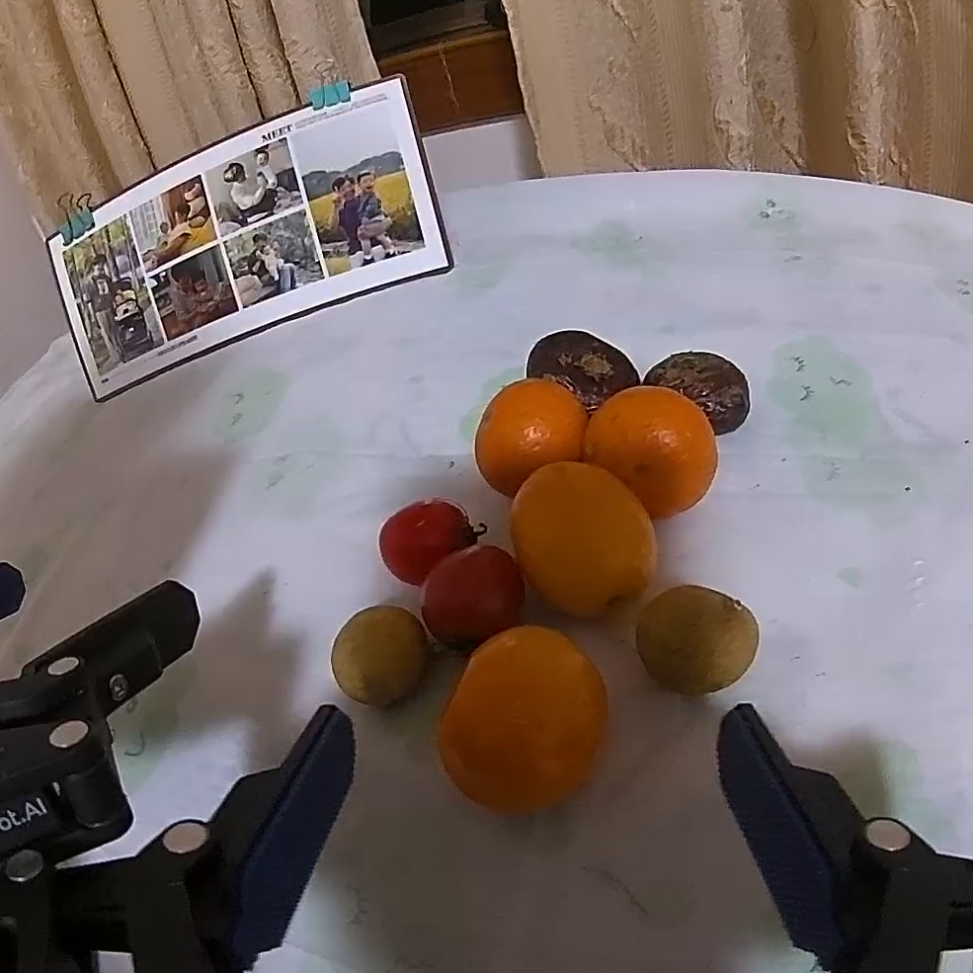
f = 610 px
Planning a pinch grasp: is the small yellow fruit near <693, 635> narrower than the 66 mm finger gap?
yes
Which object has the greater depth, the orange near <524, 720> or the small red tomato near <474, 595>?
small red tomato
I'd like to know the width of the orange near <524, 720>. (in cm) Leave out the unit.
3
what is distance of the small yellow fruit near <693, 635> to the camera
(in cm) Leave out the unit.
13
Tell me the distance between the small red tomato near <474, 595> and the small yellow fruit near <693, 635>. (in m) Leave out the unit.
0.06
